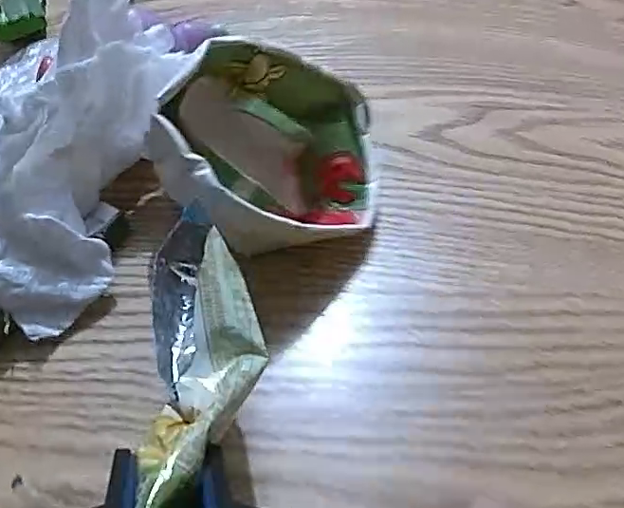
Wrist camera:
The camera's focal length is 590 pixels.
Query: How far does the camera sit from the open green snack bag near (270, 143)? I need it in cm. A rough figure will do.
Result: 19 centimeters or so.
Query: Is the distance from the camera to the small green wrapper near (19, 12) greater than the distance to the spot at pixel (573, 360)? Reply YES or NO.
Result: YES.
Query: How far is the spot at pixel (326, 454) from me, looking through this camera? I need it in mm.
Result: 154 millimeters from the camera.
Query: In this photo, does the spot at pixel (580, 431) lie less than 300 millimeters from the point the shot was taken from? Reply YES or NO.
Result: YES.
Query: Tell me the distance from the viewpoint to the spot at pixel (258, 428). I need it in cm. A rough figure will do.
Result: Somewhere near 16 centimeters.
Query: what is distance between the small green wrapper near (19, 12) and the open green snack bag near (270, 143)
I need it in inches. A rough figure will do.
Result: It's about 9 inches.
